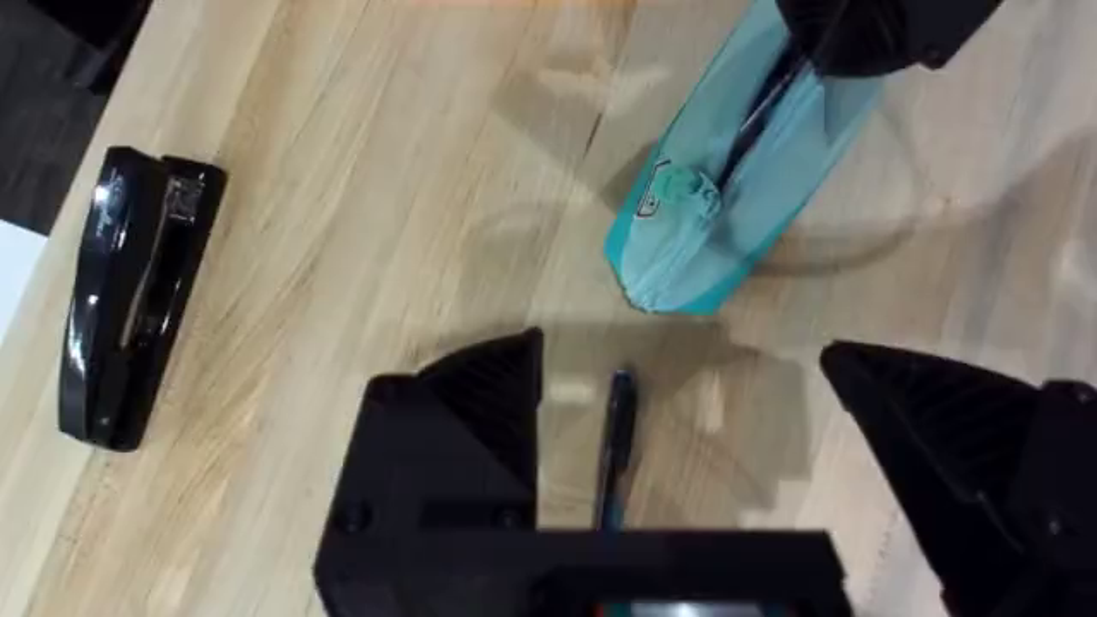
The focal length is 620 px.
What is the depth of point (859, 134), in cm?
37.5
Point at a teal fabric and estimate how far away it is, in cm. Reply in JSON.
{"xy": [695, 232], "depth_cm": 29.5}
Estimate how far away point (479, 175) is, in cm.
39.0
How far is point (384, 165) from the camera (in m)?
0.396
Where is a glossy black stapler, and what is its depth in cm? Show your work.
Position in the image: (158, 194)
Edges: (77, 437), (169, 157)
Size in the image = √((169 − 77)² + (437 − 157)²) = 295 px
Actual size ≈ 16.9 cm
Depth = focal length × actual size ÷ size in the image = 620 × 16.9 ÷ 295 = 35.5 cm
